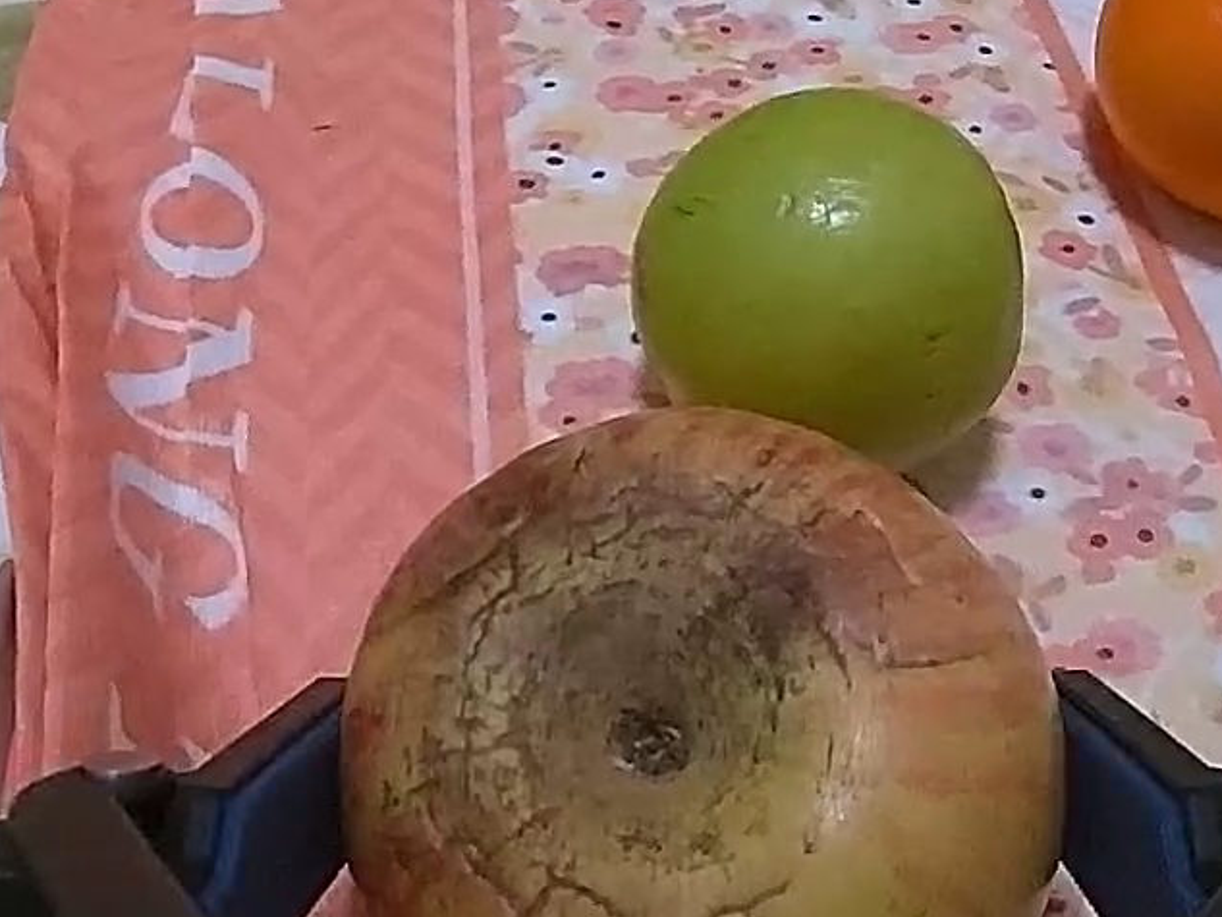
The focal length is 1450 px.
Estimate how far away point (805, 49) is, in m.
0.262
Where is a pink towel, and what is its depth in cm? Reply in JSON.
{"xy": [248, 271], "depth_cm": 21.7}
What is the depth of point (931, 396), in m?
0.181
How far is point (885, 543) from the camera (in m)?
0.124
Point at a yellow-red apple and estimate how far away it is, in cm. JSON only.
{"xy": [701, 773], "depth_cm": 11.3}
